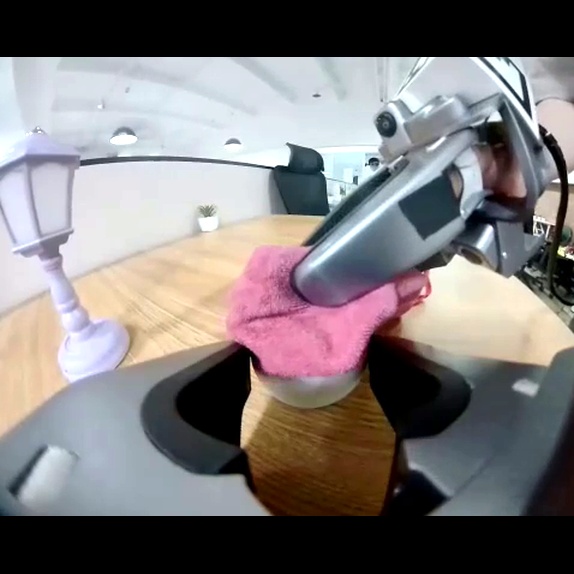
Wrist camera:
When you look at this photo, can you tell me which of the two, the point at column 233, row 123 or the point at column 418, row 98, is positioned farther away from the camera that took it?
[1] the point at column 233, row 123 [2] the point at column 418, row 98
1
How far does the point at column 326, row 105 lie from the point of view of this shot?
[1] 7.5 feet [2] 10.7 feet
2
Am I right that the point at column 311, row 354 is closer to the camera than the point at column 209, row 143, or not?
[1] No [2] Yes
2
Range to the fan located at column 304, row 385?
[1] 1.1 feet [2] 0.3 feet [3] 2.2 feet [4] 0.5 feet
2
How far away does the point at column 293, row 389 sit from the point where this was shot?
0.3 feet.
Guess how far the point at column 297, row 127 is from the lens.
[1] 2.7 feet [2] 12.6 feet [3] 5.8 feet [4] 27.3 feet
2
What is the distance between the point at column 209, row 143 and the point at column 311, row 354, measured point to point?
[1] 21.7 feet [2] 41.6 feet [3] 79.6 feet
1
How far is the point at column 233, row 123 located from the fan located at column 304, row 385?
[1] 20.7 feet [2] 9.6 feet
1
